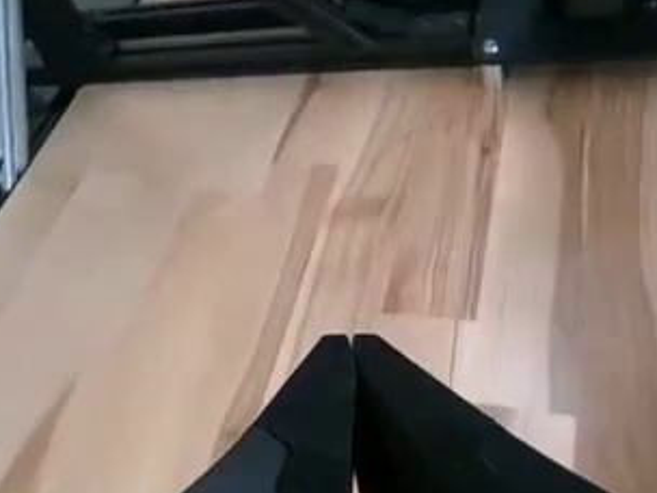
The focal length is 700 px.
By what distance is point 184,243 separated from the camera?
0.39m

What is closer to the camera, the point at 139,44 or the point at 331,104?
the point at 331,104

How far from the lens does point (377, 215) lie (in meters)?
0.37

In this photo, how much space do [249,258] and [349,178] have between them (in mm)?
73

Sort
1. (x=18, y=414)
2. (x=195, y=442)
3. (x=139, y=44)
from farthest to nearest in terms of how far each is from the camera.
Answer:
(x=139, y=44)
(x=18, y=414)
(x=195, y=442)

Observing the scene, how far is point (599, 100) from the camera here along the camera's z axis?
38.7 cm

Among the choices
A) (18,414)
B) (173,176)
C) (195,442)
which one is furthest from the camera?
(173,176)

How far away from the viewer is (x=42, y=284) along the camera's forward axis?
15.78 inches

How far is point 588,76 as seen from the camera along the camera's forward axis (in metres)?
0.40

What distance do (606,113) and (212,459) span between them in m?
0.27

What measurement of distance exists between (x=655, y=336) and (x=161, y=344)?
8.94 inches

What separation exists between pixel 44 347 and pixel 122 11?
0.29 metres

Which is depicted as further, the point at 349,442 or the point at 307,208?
the point at 307,208

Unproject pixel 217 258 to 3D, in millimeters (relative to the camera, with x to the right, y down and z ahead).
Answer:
(-61, 6, 381)

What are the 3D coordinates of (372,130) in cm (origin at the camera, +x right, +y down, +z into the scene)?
(2.5, -6.8, 41.5)

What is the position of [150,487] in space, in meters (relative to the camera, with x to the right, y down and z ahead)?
(-0.078, 0.106, 0.303)

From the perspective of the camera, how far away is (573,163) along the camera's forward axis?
0.36 metres

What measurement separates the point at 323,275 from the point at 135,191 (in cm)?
15.0

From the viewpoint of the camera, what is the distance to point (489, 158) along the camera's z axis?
1.244 ft

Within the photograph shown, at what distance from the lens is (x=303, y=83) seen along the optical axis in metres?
0.46

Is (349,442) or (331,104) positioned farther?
(331,104)

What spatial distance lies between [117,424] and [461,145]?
23.1 centimetres

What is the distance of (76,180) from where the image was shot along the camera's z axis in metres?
0.46
